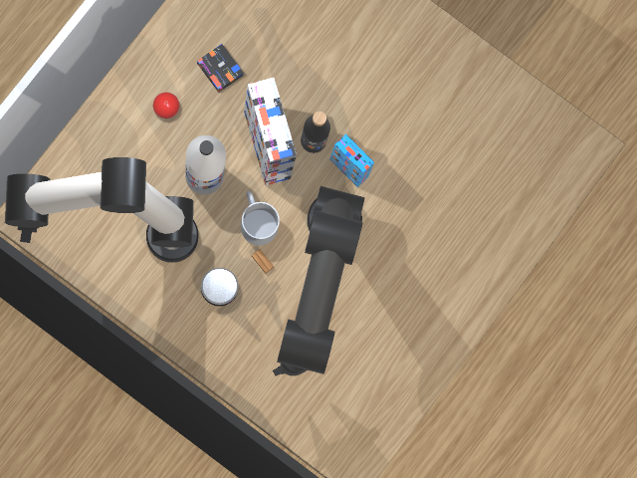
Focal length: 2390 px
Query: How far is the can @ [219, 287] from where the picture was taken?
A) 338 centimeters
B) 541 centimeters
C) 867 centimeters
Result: B
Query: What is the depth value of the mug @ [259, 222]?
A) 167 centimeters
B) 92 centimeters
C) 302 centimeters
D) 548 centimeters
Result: D
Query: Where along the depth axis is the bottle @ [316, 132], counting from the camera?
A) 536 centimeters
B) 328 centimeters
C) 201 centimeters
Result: A
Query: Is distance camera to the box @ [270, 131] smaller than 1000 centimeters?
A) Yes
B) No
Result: A
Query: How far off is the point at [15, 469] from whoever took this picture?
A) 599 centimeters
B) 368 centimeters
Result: A
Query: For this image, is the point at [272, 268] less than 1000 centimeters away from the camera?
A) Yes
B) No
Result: A
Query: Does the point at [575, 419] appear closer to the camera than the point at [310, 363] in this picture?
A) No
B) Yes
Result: A
